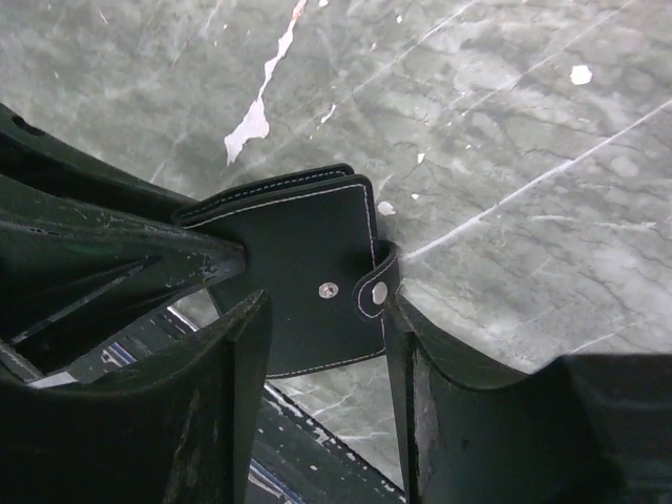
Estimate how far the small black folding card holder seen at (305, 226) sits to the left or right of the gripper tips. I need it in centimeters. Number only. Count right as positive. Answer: -1.2
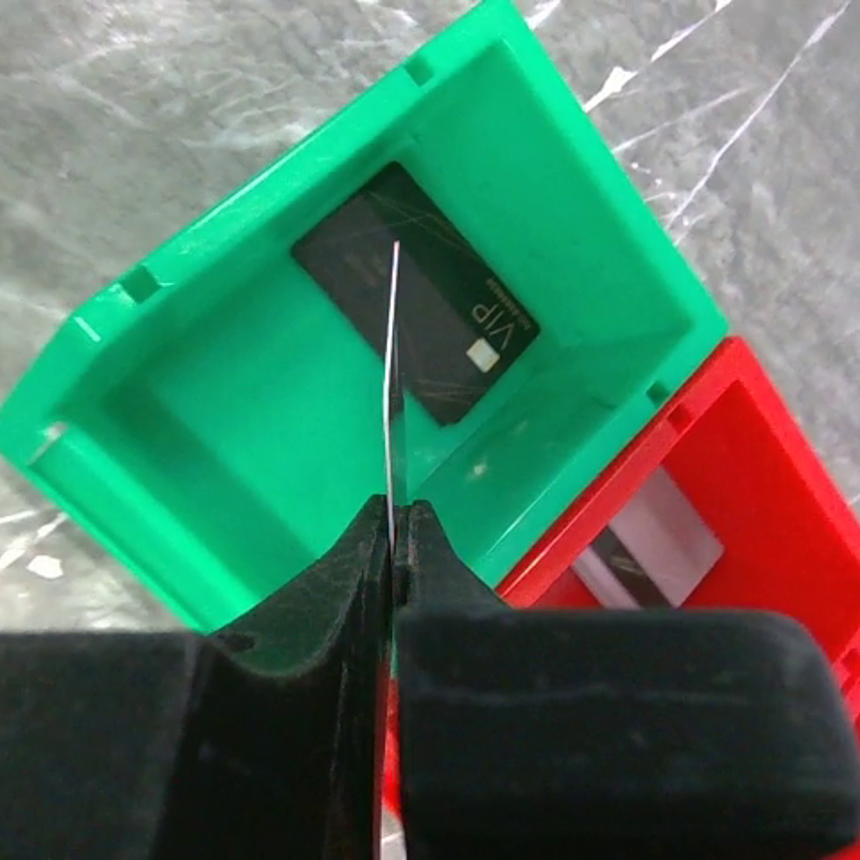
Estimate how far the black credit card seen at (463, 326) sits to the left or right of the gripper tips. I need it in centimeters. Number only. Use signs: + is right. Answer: 1.6
